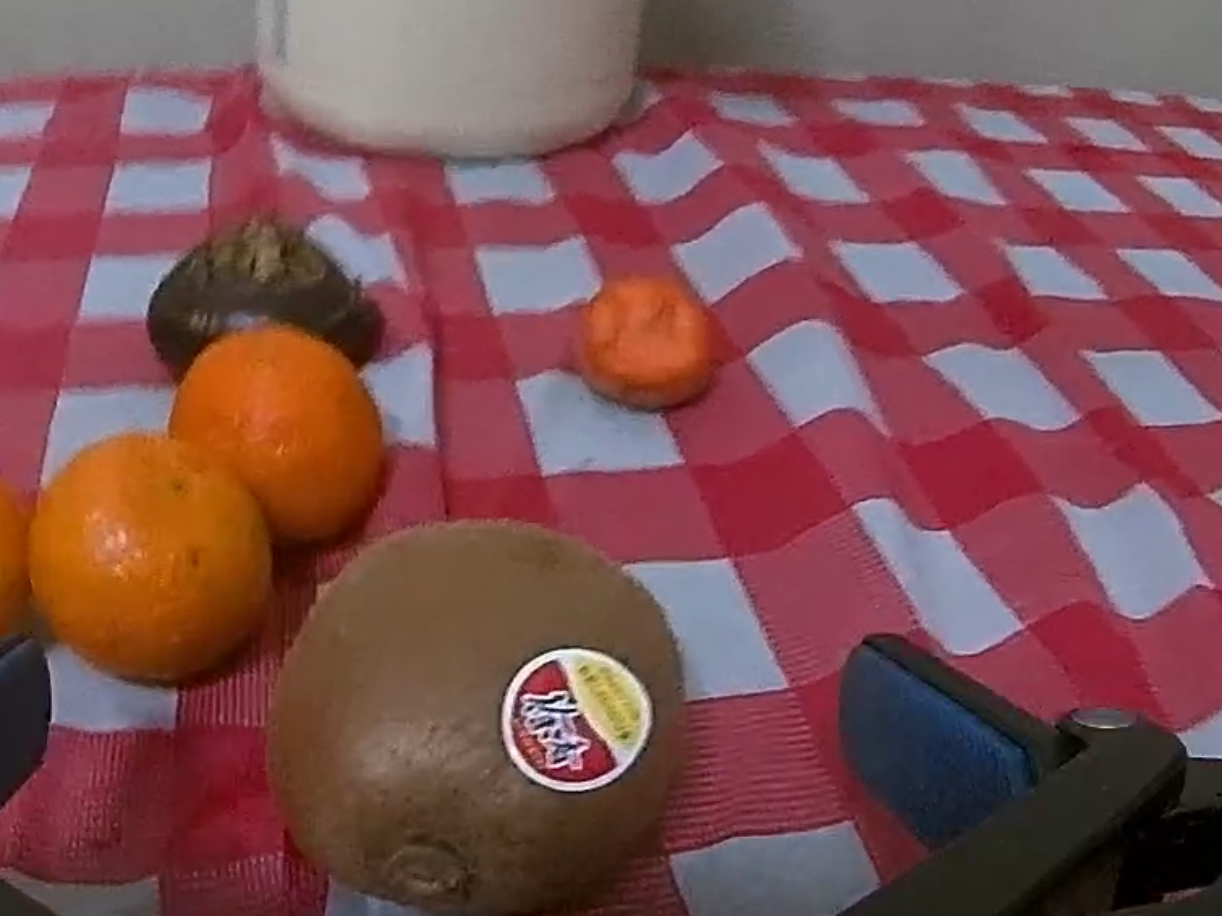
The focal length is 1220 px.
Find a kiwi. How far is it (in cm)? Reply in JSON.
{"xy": [479, 704], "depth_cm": 13.3}
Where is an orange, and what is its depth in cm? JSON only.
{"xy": [146, 536], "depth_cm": 16.9}
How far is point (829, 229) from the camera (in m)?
0.333
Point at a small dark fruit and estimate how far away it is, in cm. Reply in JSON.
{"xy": [264, 274], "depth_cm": 24.5}
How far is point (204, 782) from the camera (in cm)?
16.5
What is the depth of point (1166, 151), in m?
0.429
